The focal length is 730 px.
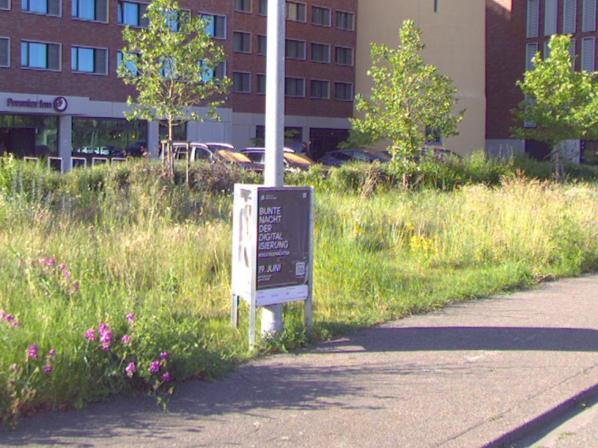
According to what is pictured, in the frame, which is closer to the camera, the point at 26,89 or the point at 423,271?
the point at 423,271

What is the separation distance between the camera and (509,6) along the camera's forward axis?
202 ft

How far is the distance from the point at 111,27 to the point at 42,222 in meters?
35.0

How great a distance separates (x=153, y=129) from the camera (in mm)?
44648

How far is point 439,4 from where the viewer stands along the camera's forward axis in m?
49.8

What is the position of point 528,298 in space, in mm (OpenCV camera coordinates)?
(2336, 730, 8403)

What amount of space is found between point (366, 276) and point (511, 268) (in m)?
2.31

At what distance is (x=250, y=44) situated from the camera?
184 ft

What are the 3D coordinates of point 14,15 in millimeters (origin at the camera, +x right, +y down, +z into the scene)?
(-15323, -10877, 36718)

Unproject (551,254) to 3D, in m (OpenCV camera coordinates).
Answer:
(3.37, 0.37, 11.00)

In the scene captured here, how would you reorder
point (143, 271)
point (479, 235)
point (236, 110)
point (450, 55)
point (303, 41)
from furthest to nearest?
point (303, 41) > point (236, 110) > point (450, 55) > point (479, 235) > point (143, 271)

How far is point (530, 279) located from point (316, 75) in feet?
178

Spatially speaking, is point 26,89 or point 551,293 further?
point 26,89

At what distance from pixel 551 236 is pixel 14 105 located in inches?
1185

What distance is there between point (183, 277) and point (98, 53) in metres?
36.0

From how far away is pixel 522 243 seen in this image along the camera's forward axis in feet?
37.4

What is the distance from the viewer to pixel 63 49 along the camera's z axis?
129ft

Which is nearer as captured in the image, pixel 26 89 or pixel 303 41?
pixel 26 89

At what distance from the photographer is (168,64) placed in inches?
657

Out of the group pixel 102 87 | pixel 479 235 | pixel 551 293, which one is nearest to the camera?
pixel 551 293

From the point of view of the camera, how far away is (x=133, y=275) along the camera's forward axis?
807 cm

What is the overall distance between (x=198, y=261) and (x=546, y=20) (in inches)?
2244

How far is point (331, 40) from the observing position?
63375 millimetres
